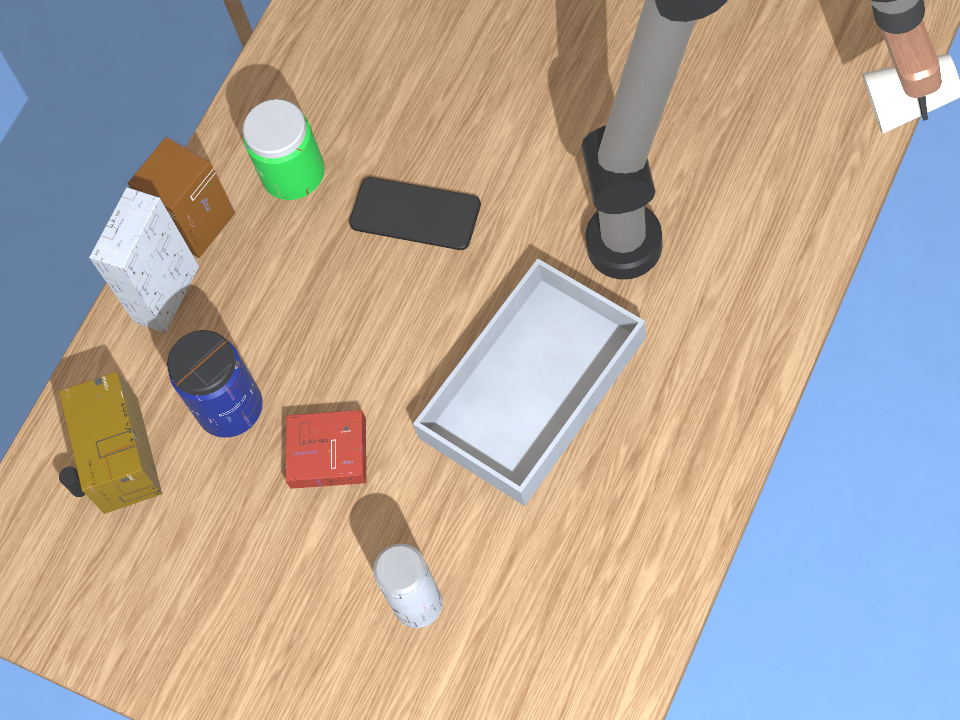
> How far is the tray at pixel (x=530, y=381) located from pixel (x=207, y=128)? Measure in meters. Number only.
0.53
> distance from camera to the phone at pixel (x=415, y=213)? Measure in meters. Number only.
2.07
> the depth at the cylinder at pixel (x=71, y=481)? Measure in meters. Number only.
1.94
